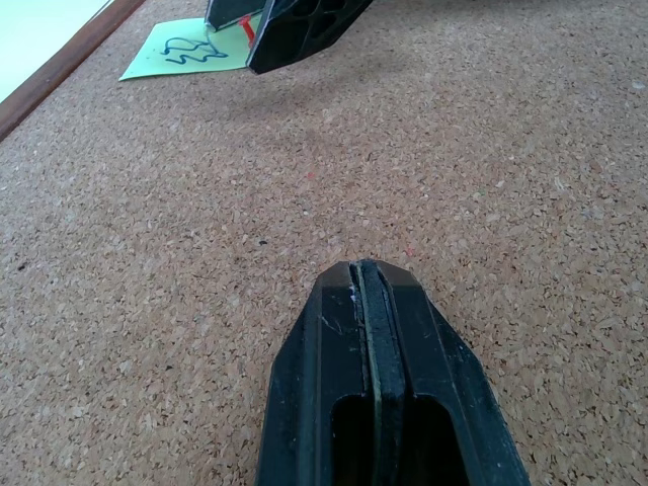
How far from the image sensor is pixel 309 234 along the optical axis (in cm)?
12.2

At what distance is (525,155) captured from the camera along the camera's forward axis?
0.422 feet

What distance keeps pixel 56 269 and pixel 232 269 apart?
0.060 metres

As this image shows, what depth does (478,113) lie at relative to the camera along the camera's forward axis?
0.143 m

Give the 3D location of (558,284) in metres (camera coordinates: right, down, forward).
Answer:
(0.061, 0.010, 0.102)

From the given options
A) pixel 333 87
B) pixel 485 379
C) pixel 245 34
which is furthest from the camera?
pixel 245 34

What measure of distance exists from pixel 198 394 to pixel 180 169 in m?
0.084

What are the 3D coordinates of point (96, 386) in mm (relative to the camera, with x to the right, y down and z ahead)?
(-59, 36, 103)

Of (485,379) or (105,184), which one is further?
(105,184)

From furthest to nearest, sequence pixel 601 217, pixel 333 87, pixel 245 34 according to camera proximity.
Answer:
pixel 245 34, pixel 333 87, pixel 601 217

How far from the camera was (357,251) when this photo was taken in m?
0.116

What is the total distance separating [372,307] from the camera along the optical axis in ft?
0.253

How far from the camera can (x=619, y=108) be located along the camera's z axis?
5.33 inches

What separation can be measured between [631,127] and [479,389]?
0.120m

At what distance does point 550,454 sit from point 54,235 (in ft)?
0.514

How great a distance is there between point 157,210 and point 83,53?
13.5 centimetres

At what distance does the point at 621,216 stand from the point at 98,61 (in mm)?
235

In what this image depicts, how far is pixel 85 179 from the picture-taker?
0.495 ft

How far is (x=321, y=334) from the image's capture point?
6.9 cm

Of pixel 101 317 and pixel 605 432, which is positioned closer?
pixel 605 432

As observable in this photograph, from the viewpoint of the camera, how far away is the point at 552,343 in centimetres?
9.3

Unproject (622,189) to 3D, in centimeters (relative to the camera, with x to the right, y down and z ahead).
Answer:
(8.8, -1.7, 11.6)
